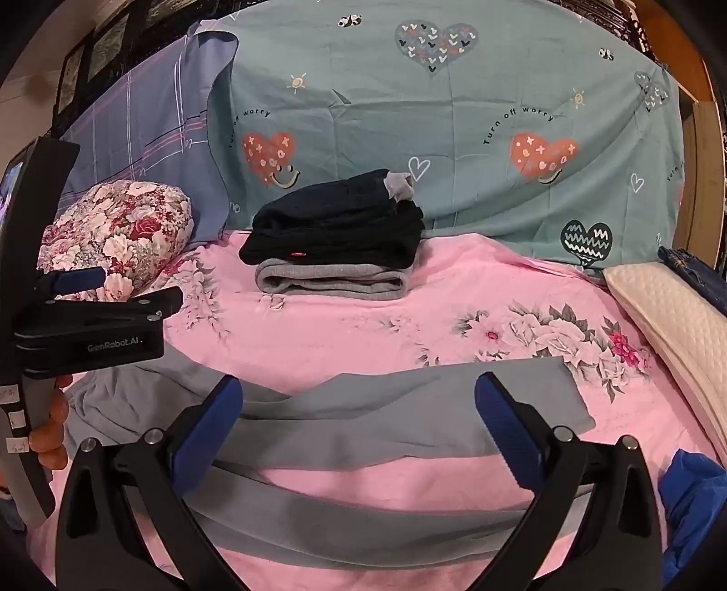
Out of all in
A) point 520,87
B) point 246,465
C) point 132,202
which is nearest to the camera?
point 246,465

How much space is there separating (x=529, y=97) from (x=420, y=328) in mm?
510

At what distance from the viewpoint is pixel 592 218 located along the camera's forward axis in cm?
46.1

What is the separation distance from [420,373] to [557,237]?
19.37 inches

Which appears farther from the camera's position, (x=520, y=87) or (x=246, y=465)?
(x=520, y=87)

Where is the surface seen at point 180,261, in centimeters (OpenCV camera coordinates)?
(-41.7, -8.2, 55.2)

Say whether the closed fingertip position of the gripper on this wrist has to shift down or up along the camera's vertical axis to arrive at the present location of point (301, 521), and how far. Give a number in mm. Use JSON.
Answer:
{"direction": "down", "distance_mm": 124}

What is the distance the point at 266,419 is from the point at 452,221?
49.4cm

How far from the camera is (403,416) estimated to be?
23.2 cm

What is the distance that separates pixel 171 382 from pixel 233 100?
0.611 metres

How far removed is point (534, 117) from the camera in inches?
15.41

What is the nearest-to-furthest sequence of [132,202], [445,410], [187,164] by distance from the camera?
[445,410]
[132,202]
[187,164]

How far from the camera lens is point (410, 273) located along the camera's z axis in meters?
0.410

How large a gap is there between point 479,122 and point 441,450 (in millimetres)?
546

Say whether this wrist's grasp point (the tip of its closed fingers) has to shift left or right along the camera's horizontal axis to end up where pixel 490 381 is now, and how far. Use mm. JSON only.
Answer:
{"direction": "right", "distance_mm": 51}

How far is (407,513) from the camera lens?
154mm

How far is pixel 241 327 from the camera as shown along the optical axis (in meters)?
0.366

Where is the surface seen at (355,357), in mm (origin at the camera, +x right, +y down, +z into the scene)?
(-5, 71, 322)

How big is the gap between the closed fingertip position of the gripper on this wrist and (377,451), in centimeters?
11.9

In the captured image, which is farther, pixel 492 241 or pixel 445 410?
pixel 492 241

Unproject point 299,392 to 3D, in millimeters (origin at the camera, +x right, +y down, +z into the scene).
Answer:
(-63, 101, 277)

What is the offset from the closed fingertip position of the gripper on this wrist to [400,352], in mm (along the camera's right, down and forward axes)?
(48, 30, 200)

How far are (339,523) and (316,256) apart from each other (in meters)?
0.334

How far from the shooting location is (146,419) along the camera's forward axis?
208mm

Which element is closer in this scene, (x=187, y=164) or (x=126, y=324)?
(x=126, y=324)

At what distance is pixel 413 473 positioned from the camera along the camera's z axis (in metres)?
0.195

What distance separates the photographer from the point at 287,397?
0.267 meters
